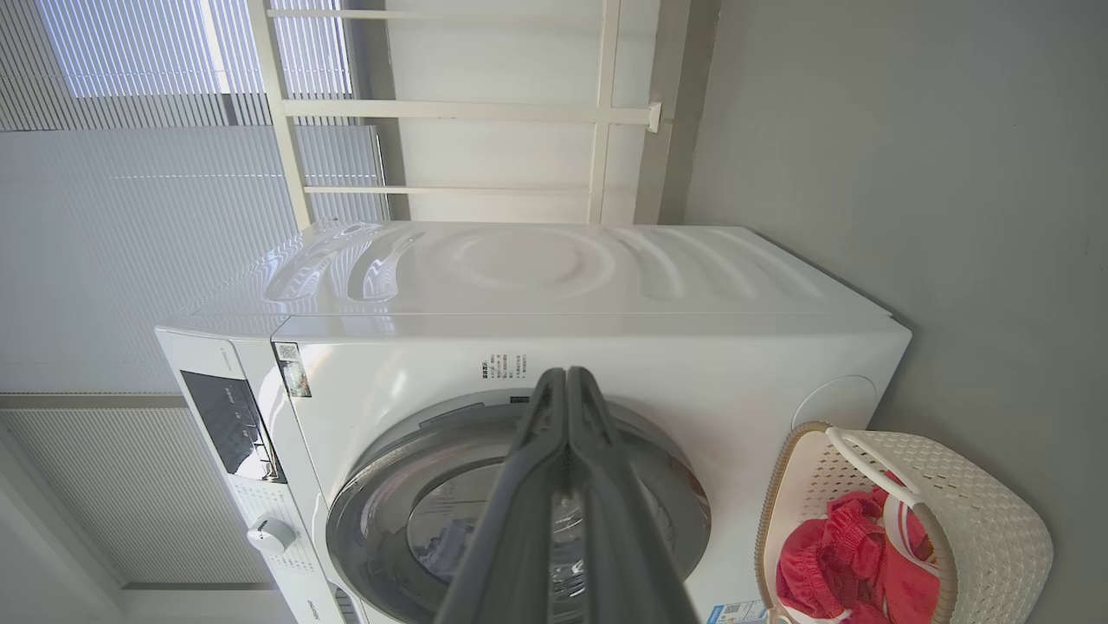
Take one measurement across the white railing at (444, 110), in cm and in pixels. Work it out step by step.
Real span ≈ 92.3 cm
Edges: (271, 114), (660, 107)
Span in the image = √((660 − 271)² + (114 − 107)²) = 389 px
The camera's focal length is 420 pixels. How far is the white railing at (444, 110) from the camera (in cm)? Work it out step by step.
Distance = focal length × real span / span in the image = 420 × 92.3 / 389 = 99.7 cm
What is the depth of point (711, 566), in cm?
59.6
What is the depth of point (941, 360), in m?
0.430
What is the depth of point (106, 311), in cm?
127.2
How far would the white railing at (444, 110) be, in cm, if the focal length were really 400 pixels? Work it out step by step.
Distance = focal length × real span / span in the image = 400 × 92.3 / 389 = 94.9 cm
